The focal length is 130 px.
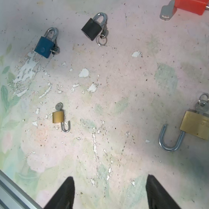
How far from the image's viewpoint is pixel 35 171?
249mm

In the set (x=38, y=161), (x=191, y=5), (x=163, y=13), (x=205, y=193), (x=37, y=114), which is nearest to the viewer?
(x=205, y=193)

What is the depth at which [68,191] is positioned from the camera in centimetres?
7.9

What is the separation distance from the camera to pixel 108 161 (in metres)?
0.204

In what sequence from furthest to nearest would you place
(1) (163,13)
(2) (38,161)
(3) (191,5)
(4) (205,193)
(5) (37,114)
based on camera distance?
(5) (37,114)
(2) (38,161)
(1) (163,13)
(3) (191,5)
(4) (205,193)

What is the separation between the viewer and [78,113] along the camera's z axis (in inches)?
9.38

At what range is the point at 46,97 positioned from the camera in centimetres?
27.2

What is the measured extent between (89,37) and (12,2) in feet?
0.969

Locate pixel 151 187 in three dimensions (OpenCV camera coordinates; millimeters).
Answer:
(30, 50, 78)

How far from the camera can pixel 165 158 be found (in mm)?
177

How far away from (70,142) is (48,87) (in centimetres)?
12.2

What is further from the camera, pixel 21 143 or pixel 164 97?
pixel 21 143

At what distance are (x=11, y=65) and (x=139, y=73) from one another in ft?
1.029

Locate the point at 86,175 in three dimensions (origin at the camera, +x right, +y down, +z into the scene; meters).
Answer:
(-0.030, 0.114, 0.212)

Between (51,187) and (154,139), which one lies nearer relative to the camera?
(154,139)

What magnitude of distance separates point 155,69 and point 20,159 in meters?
0.312

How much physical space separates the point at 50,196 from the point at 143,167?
6.93 inches

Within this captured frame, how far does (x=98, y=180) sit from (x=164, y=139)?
0.122 meters

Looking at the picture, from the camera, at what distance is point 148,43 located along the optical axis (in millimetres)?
216

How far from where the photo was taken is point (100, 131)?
0.713ft

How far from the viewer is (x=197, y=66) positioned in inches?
7.25

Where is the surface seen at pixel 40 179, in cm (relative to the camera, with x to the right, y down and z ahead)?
(-12.4, 13.5, 24.3)

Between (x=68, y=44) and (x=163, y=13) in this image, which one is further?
(x=68, y=44)
